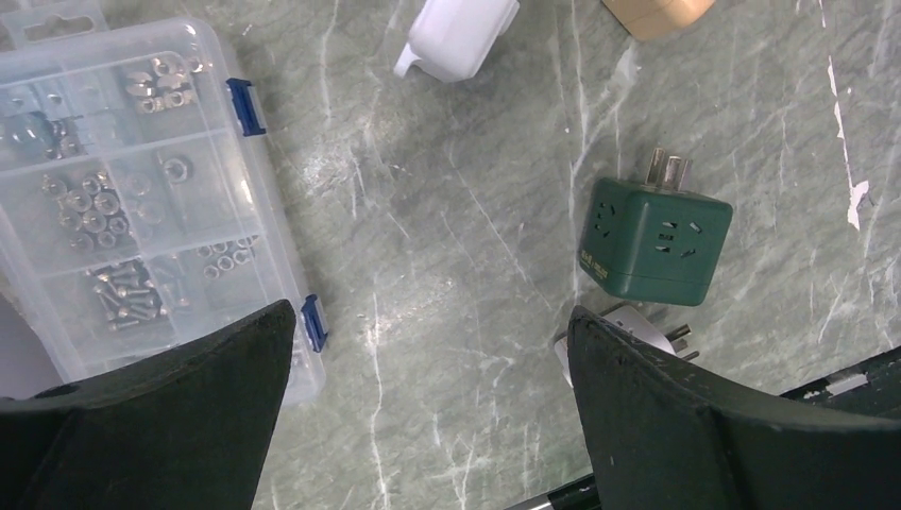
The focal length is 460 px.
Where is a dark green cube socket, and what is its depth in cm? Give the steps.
Position in the image: (655, 227)
Opposite edges: (585, 229), (718, 259)
Size in the image = √((718 - 585)² + (259 - 229)²) = 136 px
Actual size ≈ 7.1 cm
Depth = focal length · actual size / size in the image = 460 · 7.1 / 136 = 24.0 cm
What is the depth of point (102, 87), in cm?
20.7
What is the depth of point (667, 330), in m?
0.31
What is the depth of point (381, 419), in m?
0.32
